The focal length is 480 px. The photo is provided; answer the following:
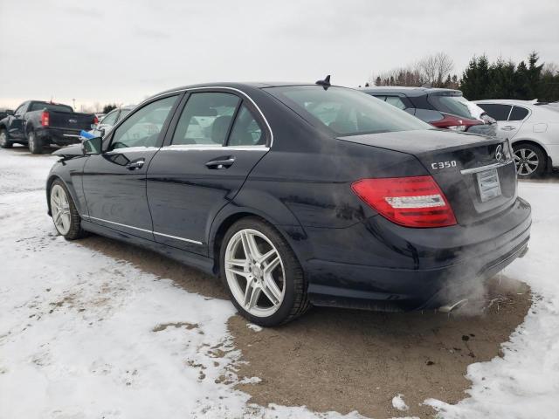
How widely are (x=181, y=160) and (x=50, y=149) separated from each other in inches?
626

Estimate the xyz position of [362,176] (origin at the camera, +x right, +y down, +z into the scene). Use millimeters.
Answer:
(418, -164, 2396)

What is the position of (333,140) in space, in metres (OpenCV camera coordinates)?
(0.29, -0.37, 2.61)

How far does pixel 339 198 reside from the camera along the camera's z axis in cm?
245

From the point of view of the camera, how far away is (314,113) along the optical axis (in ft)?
9.62

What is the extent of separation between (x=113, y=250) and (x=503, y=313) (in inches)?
137

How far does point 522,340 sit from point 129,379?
2.23 m

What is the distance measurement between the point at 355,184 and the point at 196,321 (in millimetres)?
1436

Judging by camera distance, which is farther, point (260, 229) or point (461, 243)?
point (260, 229)

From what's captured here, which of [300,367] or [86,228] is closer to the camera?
[300,367]

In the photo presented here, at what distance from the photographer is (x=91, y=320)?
3.12 m

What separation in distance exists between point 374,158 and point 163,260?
259 cm

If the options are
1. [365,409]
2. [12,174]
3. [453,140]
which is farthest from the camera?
[12,174]

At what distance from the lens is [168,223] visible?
11.6ft

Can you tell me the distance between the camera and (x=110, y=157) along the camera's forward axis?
4.24 meters

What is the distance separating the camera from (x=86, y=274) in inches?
157

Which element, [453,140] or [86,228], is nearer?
[453,140]

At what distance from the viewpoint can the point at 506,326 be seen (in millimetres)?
2980

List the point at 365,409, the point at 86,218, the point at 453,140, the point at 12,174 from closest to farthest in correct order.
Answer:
the point at 365,409
the point at 453,140
the point at 86,218
the point at 12,174

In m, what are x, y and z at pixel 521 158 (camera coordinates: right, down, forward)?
(4.51, -0.95, 8.89)

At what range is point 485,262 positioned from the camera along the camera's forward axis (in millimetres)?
2496

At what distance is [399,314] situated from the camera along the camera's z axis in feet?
10.5

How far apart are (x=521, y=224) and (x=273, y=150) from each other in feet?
5.04
